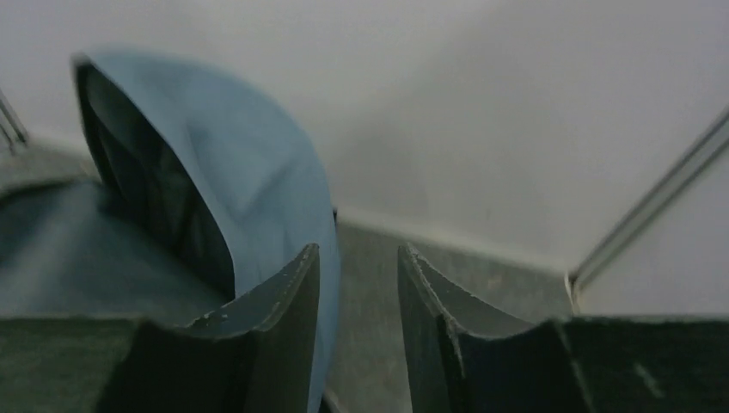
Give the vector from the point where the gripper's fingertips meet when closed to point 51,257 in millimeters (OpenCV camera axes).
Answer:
(-251, 24, 149)

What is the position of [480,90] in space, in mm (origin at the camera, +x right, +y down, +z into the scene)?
(167, -166, 527)

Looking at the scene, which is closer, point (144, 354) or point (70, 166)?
point (144, 354)

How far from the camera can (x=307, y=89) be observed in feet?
1.91

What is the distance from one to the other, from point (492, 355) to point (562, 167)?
24.39 inches

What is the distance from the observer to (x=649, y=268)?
0.57 m

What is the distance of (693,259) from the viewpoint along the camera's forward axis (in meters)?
0.49

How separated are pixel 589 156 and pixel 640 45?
16.3 cm

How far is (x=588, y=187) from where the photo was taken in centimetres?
59.5

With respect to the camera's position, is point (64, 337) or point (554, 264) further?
point (554, 264)

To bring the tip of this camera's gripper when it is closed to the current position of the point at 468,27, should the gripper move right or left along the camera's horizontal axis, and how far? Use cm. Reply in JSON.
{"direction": "right", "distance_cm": 13.8}

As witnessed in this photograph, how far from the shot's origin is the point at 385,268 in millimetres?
653

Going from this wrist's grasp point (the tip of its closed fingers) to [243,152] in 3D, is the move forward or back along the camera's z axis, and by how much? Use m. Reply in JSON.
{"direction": "forward", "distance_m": 0.109}

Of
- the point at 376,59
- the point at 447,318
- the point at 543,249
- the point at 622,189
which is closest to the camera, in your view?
the point at 447,318

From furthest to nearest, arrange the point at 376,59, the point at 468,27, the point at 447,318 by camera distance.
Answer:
the point at 376,59 > the point at 468,27 > the point at 447,318

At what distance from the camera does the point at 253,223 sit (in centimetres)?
24.0

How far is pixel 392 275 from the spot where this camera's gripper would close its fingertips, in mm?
508

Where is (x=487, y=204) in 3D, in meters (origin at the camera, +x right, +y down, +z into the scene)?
(0.222, -0.006, 0.660)

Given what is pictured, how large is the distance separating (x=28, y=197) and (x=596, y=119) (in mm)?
669

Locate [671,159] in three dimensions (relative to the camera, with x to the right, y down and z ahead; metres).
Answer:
(0.451, -0.070, 0.537)

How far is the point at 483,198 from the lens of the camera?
652mm

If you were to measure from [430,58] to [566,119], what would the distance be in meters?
0.21

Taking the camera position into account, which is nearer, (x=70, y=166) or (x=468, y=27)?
(x=468, y=27)

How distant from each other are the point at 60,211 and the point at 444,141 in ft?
1.62

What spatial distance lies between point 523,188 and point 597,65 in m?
0.21

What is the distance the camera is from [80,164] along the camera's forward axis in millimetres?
737

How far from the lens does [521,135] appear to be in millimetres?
559
